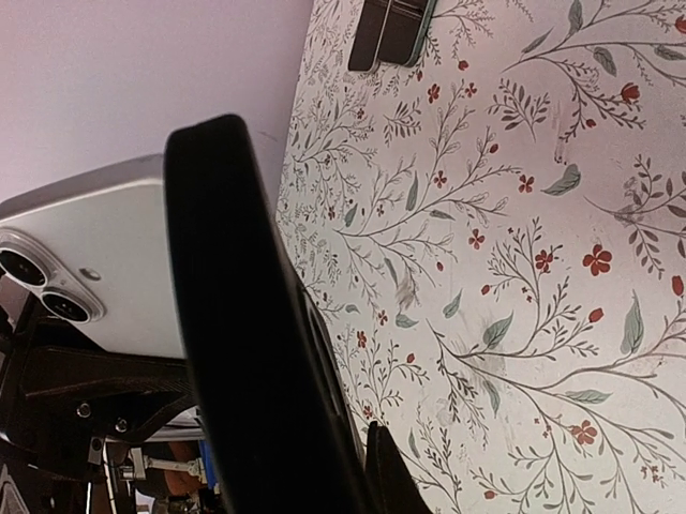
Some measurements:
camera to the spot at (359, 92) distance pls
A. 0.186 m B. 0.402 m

B. 0.402 m

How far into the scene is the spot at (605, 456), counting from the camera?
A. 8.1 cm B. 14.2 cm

B. 14.2 cm

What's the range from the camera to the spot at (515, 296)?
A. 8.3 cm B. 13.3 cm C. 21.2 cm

C. 21.2 cm

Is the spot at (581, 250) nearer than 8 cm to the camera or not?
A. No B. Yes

A. No

